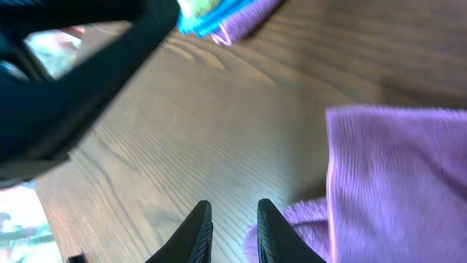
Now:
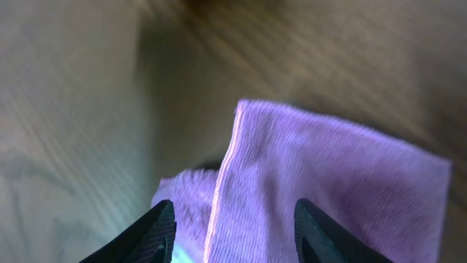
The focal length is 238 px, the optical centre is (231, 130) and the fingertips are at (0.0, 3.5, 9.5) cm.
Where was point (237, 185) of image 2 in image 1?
[352, 199]
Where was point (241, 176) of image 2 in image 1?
[353, 189]
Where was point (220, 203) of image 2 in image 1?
[336, 217]
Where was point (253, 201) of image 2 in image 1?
[375, 216]
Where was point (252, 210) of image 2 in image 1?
[378, 227]
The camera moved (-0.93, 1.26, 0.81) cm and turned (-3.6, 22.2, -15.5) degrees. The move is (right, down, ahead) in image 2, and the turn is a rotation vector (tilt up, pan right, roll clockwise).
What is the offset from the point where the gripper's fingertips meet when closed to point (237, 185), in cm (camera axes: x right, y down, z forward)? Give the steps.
Match in image 1: (352, 199)
Lens distortion: small
Without the rotation = (352, 199) rotated by (3.6, -22.2, 15.5) degrees = (233, 192)
Disparity in y = 192 - 185 = 7 px, too small to triangulate
Depth by eye ~ 17.5 cm
Right of the camera = (x - centre x) * depth / focal length = (237 - 231) * 17.5 / 238 = 0.4 cm
Down from the camera = (y - centre y) * depth / focal length = (185 - 130) * 17.5 / 238 = 4.0 cm
From the fingertips = (right, down, depth) - fingertips = (0.4, 4.0, 17.5) - (0.0, 3.5, 9.5) = (0.4, 0.5, 8.0) cm
Would closing now pinch that exact spot? no
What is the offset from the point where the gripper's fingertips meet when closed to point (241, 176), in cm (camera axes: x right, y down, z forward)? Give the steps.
Match in image 1: (353, 189)
Lens distortion: small
Without the rotation = (353, 189) rotated by (3.6, -22.2, 15.5) degrees = (236, 184)
Disparity in y = 184 - 176 = 8 px, too small to triangulate
Depth by eye ~ 17.6 cm
Right of the camera = (x - centre x) * depth / focal length = (241 - 231) * 17.6 / 238 = 0.7 cm
Down from the camera = (y - centre y) * depth / focal length = (176 - 130) * 17.6 / 238 = 3.4 cm
From the fingertips = (right, down, depth) - fingertips = (0.7, 3.4, 17.6) - (0.0, 3.5, 9.5) = (0.7, -0.1, 8.1) cm
Would closing now pinch that exact spot? no
